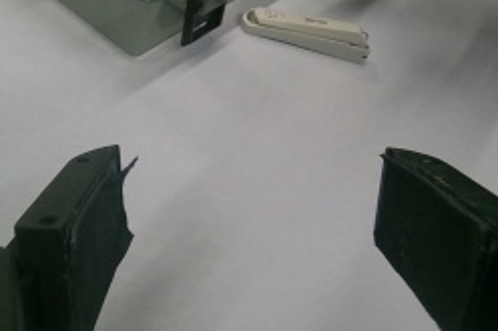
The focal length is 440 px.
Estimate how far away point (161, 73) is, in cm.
19.9
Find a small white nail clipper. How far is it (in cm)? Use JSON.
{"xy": [304, 35], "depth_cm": 23.1}
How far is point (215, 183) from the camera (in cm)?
17.4
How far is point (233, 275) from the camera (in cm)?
15.5
